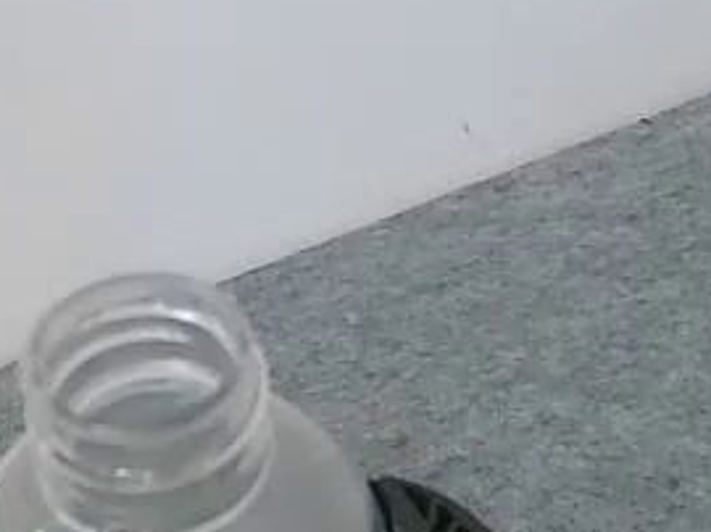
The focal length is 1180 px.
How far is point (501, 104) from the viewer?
0.56 m

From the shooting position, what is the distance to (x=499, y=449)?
15.41 inches

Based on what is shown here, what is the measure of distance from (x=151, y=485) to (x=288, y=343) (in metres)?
0.36

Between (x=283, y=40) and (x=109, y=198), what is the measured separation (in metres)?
0.10

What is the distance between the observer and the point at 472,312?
46.8 centimetres

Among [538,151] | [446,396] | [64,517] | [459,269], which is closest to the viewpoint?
[64,517]

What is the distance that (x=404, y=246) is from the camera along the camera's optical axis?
1.727 feet

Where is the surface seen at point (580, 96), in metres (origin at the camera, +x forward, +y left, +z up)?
(0.575, -0.105, 0.080)

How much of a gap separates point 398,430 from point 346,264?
128 millimetres

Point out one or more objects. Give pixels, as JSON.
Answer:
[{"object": "clear uncapped plastic bottle", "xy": [146, 417]}]

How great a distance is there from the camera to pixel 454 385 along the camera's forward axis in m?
0.43

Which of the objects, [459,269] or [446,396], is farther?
[459,269]

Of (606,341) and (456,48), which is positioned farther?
(456,48)

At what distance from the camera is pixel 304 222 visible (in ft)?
1.76

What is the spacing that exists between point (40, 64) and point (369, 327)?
16.6 centimetres

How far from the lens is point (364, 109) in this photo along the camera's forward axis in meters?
0.53

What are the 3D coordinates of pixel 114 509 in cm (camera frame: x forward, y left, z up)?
(10.8, 2.2, -2.3)

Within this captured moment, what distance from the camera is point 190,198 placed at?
0.51 m
